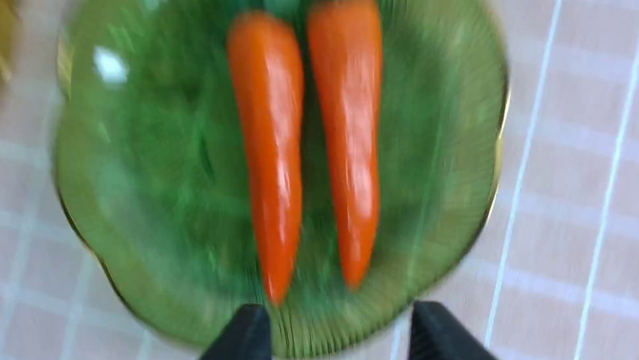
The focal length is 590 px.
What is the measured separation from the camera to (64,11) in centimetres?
34.9

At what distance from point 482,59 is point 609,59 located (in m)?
0.06

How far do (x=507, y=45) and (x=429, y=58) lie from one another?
41mm

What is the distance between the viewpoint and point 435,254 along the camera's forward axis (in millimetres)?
290

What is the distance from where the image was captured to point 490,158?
30.4 cm

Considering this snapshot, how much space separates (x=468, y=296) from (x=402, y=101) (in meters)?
0.11

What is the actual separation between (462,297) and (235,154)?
5.79 inches

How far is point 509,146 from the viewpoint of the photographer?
1.036 ft

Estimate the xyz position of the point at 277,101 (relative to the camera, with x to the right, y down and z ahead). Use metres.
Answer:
(-0.021, -0.040, 0.299)

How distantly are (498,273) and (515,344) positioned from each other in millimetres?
37

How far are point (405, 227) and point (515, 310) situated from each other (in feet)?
0.24

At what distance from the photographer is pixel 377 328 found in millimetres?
282

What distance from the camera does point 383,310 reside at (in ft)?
0.94

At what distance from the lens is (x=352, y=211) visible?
293mm

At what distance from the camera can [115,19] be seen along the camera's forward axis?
0.33 m

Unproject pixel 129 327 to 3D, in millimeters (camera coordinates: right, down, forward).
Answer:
(-105, 82, 328)

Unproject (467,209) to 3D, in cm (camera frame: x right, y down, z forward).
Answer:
(7.4, 1.5, 29.6)

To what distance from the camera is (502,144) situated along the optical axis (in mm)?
315
